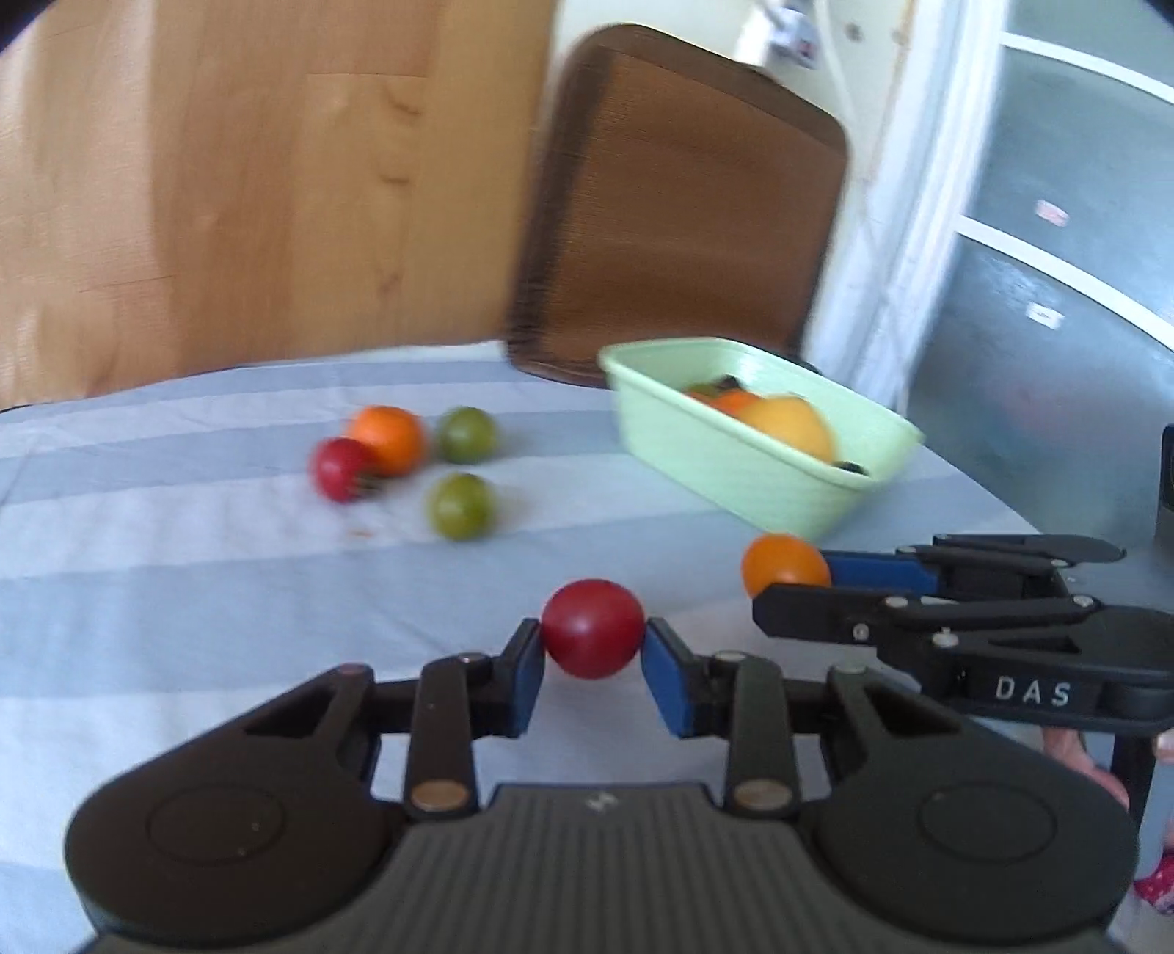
**In OpenGL-style texture coordinates with v = 0 at the bottom of the image, which has the smaller v, the red tomato at (593, 624) or the yellow fruit at (789, 419)?**
the red tomato

**A person stands across from the camera looking straight at it. To that person, is the yellow fruit at (789, 419) on the right or left side of the green fruit at (462, 508)?**
left

**If the arm drove the camera straight at either of the green fruit at (462, 508) or the red tomato at (593, 624) at the same speed, which would leave less time to stop before impact?**
the red tomato

**If you scanned the image starting at its right edge, which would you reach last, the green fruit at (462, 508) or the yellow fruit at (789, 419)?**
the green fruit

**If this scene were split into depth-ordered layers for compositing, would the layer for the red tomato at (593, 624) sit above the layer for the green fruit at (462, 508)?**
yes

